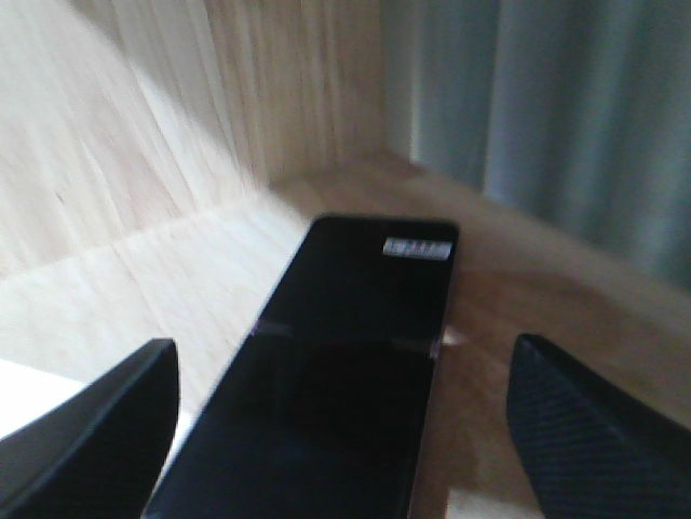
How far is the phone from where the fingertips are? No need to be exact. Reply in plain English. It measures 3 inches.
